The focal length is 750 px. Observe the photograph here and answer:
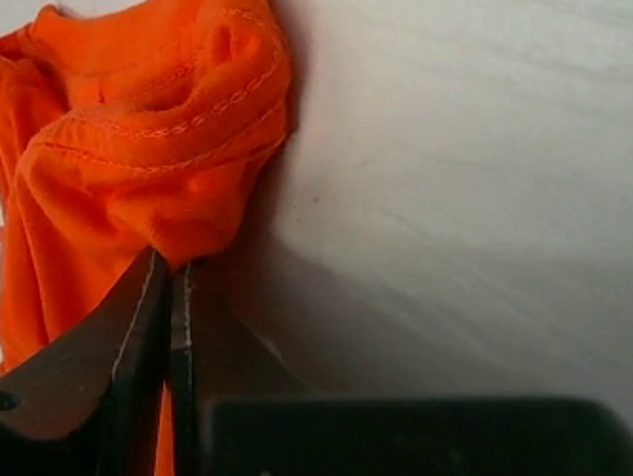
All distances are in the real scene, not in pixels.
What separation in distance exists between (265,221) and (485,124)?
0.181 feet

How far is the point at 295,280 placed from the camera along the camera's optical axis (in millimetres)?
130

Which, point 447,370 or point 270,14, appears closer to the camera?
point 447,370

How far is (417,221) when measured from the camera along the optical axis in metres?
0.105

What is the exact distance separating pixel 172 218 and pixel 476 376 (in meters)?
0.060

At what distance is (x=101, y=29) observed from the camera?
19.1 cm

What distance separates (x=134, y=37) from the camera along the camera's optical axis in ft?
0.575

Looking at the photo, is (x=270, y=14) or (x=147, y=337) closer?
(x=147, y=337)

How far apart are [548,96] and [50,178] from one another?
103 mm

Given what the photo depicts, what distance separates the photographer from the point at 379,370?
0.113 metres

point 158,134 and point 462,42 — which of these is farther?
point 158,134

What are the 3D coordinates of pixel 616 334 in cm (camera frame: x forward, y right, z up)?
(8.0, 3.0, -0.9)

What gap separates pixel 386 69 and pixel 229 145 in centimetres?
3.3

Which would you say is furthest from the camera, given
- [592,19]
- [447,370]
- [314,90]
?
[314,90]

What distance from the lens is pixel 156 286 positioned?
0.381 feet

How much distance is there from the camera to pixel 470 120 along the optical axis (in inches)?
3.76

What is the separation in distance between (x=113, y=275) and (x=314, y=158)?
5.5 centimetres

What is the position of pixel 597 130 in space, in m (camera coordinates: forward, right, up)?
(0.081, 0.029, 0.011)

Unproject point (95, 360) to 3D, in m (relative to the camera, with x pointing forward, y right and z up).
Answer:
(0.085, -0.026, -0.014)

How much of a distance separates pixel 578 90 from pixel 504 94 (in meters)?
0.010

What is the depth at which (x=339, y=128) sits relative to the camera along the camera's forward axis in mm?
118

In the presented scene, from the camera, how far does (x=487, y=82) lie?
3.65 inches

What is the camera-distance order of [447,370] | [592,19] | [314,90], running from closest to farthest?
[592,19] → [447,370] → [314,90]
